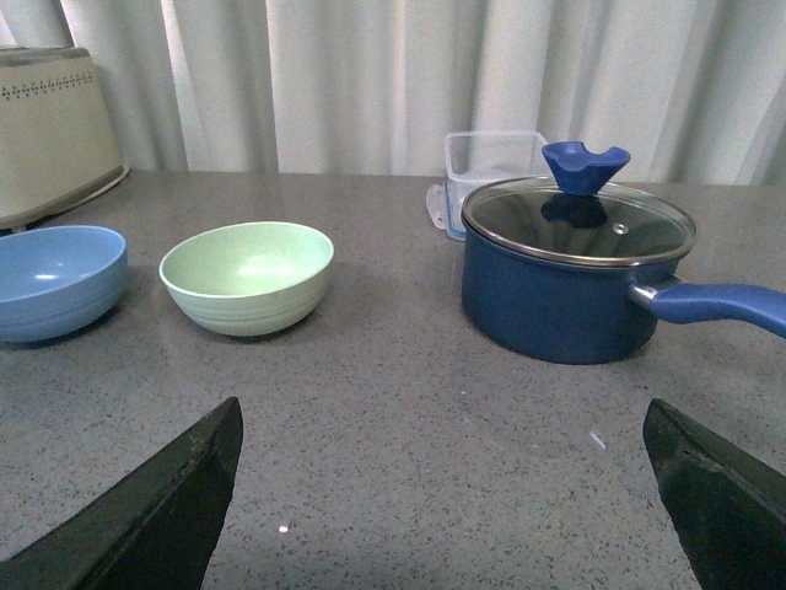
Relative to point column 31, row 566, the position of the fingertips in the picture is higher.
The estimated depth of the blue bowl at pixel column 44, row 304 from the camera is 13.5 inches.
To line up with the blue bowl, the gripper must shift left.
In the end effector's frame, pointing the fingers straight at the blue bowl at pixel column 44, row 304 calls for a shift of 10.1 inches left and 4.1 inches down.
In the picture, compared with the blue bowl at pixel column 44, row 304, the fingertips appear lower.
